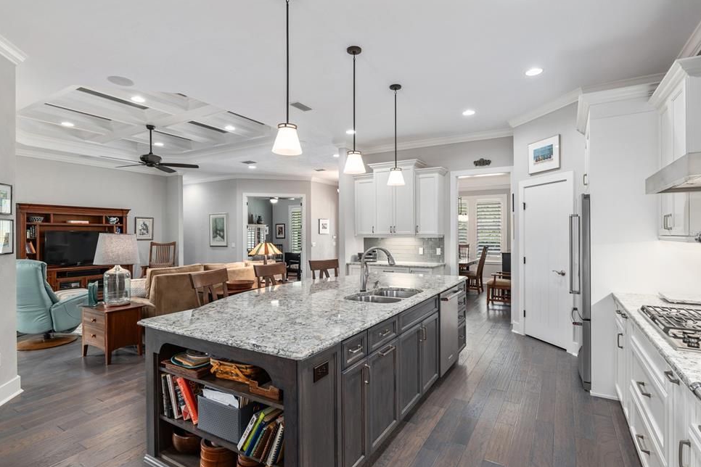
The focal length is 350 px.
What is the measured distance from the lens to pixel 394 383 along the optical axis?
7.36ft

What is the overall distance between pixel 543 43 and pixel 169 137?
621 cm

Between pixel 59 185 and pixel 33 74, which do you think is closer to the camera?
pixel 33 74

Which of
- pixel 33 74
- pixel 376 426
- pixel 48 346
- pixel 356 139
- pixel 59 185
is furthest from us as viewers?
pixel 59 185

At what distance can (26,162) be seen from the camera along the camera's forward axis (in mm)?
6663

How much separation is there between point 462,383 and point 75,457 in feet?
9.39

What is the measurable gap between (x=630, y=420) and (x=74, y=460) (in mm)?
3466

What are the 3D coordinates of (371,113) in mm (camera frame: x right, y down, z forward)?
(277, -1539, 4534)

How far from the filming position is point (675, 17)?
2469mm

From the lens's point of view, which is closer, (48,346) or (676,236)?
(676,236)

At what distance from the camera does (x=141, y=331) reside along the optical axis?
13.4 ft

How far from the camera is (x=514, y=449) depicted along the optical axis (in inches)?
87.0

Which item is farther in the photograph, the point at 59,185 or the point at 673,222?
the point at 59,185

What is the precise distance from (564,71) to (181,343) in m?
3.89

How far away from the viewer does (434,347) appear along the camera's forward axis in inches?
116

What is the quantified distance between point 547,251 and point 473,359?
1.64m

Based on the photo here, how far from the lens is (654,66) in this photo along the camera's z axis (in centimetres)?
318

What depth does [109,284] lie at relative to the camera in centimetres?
399

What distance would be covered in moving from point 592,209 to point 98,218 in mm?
8749

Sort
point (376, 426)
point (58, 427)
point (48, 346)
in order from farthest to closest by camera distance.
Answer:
1. point (48, 346)
2. point (58, 427)
3. point (376, 426)

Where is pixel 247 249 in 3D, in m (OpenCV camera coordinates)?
(-2.84, 0.45, 9.87)

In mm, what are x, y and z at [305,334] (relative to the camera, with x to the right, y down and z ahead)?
(-216, 493, 1731)

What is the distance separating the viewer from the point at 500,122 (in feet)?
15.9
